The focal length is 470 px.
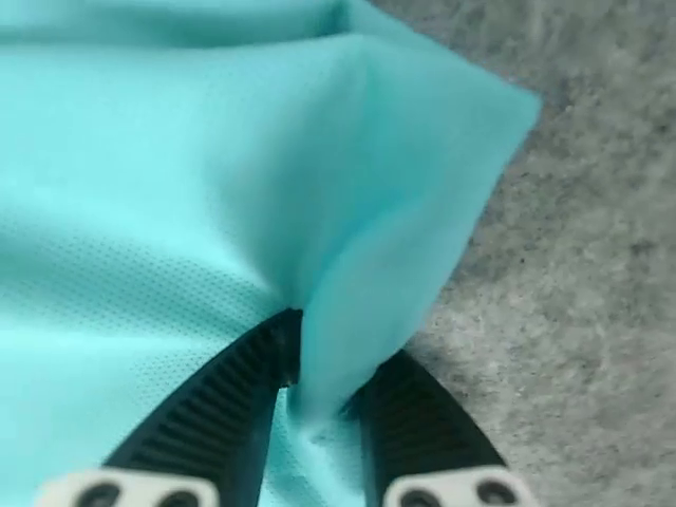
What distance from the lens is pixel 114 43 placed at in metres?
0.10

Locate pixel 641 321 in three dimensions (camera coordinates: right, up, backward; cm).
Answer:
(7.7, -1.8, -12.5)

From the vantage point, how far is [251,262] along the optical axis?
0.401 feet

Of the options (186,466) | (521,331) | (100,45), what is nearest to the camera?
(186,466)

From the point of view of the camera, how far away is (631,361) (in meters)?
0.13

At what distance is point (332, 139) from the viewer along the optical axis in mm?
110

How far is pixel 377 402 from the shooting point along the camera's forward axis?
0.325ft

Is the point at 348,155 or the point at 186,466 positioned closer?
the point at 186,466

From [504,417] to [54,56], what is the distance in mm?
148

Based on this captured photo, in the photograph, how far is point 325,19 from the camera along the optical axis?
10.2 cm

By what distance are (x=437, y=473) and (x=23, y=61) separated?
120 mm

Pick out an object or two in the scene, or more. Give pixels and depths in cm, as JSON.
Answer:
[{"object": "teal shirt", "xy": [160, 168], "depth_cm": 11.3}]

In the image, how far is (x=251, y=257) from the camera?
0.399 feet

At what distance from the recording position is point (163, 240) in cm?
12.0

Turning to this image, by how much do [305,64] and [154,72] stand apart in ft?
0.11

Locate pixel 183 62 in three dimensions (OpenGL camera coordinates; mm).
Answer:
(-36, 42, -104)

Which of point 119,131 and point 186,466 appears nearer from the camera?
point 186,466

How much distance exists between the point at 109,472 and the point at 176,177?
0.215ft
